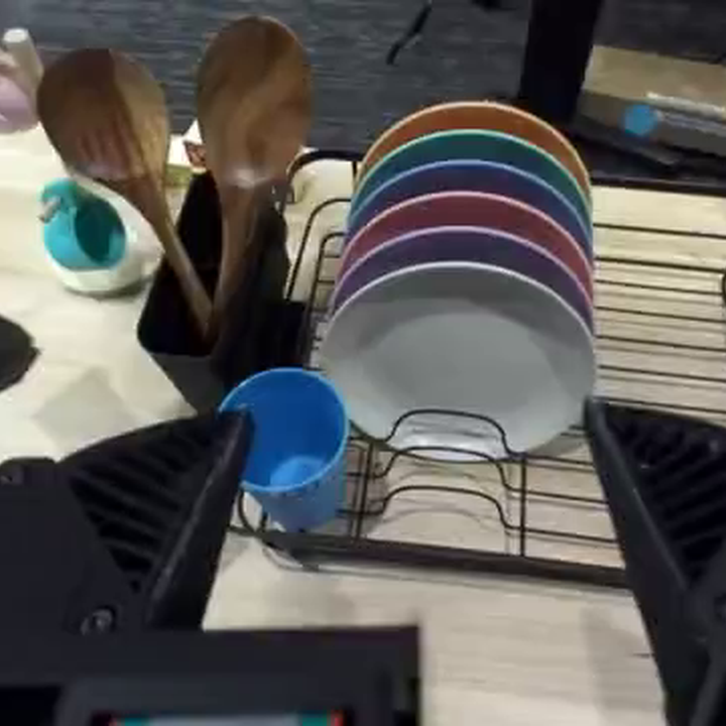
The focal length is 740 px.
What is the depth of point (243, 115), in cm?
43.8
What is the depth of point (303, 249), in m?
0.628
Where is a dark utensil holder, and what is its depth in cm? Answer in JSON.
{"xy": [204, 370], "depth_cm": 43.6}
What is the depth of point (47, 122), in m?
0.422
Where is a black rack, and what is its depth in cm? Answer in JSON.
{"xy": [684, 311], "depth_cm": 61.2}
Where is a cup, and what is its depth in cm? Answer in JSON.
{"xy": [271, 400], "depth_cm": 44.7}
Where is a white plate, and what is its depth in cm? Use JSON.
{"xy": [454, 339], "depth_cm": 47.4}
